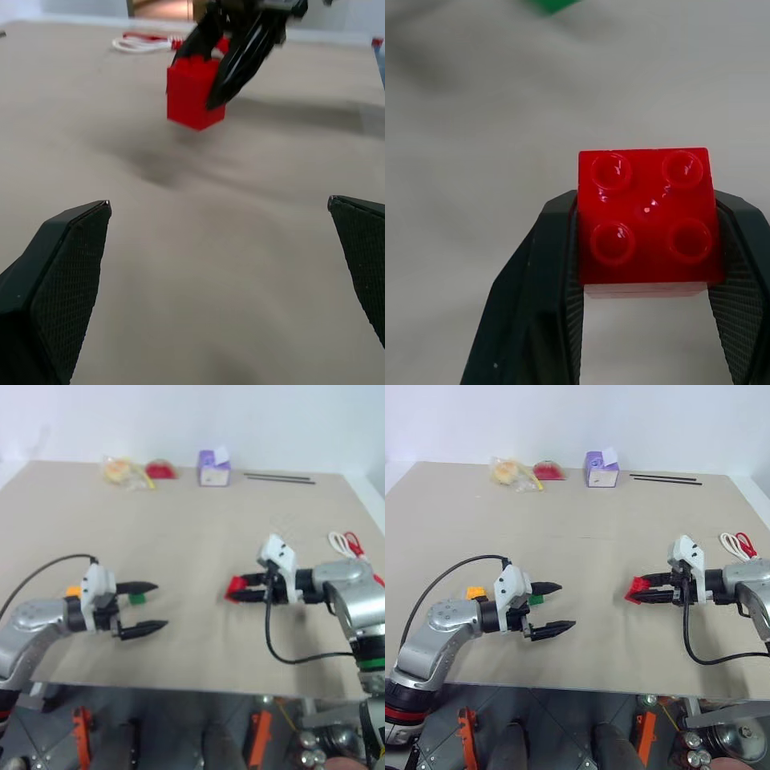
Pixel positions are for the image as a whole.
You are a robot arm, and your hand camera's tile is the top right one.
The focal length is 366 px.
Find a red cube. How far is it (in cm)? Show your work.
Location: (648, 220)
Opposite edges: (578, 219), (716, 215)
Span in the image = √((716 - 578)² + (219 - 215)²) = 138 px
Actual span ≈ 3.0 cm
Distance = focal length · actual span / span in the image = 366 · 3.0 / 138 = 8.0 cm
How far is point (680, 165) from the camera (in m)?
0.08
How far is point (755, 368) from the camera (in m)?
0.06
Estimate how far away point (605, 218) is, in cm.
8.0
